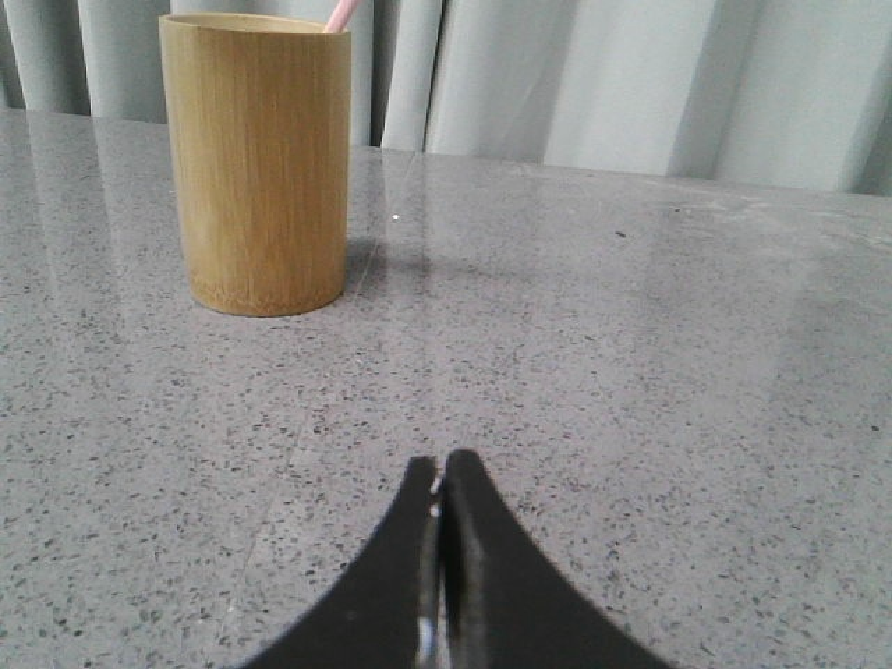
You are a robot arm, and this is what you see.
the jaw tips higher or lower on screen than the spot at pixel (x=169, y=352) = lower
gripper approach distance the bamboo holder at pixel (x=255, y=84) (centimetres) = 19.5
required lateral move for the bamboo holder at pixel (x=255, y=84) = left
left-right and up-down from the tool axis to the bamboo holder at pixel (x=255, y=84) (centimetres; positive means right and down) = [-7.9, -6.2]
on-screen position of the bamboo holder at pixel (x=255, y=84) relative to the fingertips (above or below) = above
